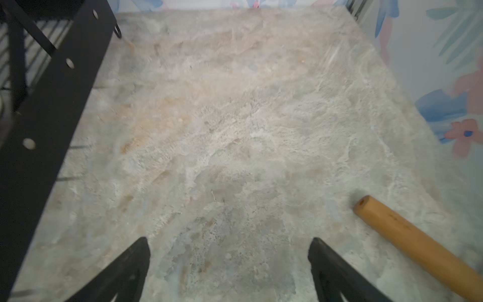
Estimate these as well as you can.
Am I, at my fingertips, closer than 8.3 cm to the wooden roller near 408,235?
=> No.
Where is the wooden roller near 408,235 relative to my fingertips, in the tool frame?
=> Right: 15.4 cm, then down: 3.9 cm, then forward: 4.0 cm.
